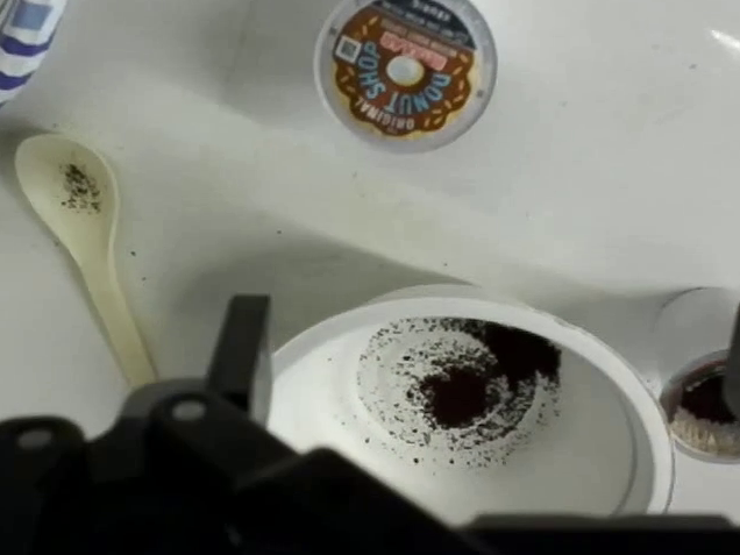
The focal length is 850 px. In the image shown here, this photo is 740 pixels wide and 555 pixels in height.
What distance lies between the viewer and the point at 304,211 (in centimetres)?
31.2

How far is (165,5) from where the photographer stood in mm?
273

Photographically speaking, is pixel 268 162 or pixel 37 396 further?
pixel 37 396

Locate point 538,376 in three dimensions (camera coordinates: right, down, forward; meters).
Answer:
(0.066, 0.039, 0.341)

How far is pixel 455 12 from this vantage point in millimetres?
221

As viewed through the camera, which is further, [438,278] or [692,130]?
[438,278]

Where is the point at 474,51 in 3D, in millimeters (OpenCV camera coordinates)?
(27, -60, 225)

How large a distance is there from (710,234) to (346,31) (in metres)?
0.153

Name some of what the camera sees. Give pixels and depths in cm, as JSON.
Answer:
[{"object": "brown lid", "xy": [406, 64], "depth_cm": 22.9}, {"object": "coffee pod", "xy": [714, 436], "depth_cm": 29.6}, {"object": "white bowl", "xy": [638, 407], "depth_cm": 28.5}, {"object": "white spoon", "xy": [89, 233], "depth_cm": 32.4}]

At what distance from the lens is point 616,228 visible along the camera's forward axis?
11.94 inches

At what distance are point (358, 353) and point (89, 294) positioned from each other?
11.2 cm

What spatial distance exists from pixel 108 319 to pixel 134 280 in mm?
22

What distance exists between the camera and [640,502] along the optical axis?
0.309m

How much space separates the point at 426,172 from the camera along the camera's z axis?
11.74 inches

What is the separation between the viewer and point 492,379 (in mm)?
345

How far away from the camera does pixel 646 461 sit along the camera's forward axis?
305 millimetres

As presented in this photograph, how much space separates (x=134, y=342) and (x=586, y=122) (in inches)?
7.81
